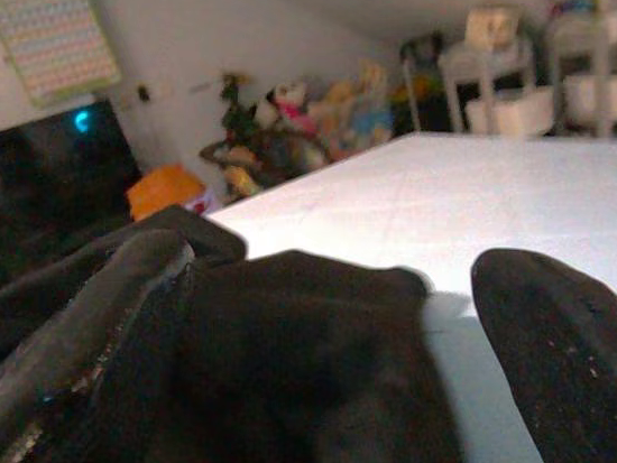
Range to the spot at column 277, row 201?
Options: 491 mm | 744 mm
744 mm
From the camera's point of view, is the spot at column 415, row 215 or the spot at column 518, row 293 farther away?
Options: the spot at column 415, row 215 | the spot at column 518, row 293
the spot at column 415, row 215
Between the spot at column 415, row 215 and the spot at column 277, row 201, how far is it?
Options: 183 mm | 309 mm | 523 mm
309 mm
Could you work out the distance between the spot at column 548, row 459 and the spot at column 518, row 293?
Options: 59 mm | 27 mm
27 mm
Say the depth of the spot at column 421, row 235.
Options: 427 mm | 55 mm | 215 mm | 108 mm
427 mm
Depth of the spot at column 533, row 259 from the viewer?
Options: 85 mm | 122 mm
85 mm
